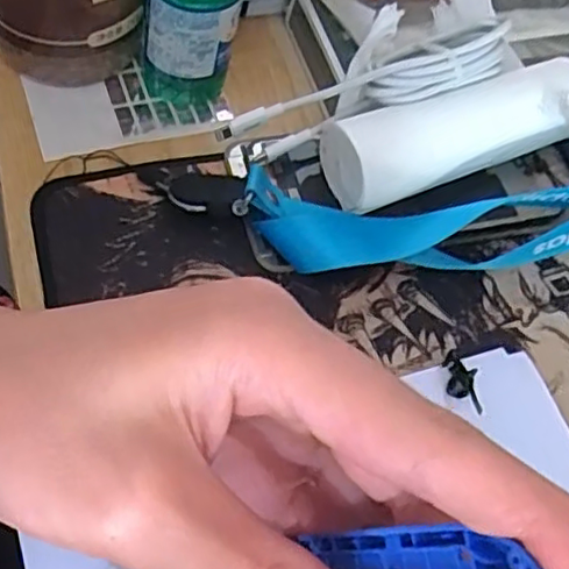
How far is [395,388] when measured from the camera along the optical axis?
0.142 meters

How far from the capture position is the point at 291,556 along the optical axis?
15.8 cm

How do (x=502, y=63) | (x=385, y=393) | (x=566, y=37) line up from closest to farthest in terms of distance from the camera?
(x=385, y=393) < (x=502, y=63) < (x=566, y=37)

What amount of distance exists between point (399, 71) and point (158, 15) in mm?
106

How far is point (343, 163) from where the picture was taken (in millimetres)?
315

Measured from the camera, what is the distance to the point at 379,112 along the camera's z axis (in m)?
0.318

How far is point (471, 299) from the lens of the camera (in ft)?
1.061

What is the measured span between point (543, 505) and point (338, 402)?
0.126 ft

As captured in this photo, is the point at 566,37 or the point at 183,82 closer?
the point at 183,82

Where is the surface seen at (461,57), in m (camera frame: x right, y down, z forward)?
(0.073, -0.097, 0.322)

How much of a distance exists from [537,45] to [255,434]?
280 millimetres

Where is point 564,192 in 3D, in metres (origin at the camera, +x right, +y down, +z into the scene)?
(0.113, -0.038, 0.319)

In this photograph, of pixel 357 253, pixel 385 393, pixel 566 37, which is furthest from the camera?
pixel 566 37

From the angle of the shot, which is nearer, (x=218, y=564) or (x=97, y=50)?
(x=218, y=564)

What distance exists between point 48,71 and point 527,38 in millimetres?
235

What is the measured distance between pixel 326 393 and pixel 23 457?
0.213 feet

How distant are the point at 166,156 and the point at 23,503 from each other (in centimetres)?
21.5

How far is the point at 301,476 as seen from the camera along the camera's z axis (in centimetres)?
19.2

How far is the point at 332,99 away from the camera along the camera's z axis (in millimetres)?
318

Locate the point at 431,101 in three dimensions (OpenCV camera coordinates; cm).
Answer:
(6.1, -7.9, 32.2)

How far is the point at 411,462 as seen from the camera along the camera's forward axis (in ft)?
0.456

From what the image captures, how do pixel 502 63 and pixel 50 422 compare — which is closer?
pixel 50 422

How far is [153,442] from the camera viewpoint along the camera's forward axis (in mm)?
147
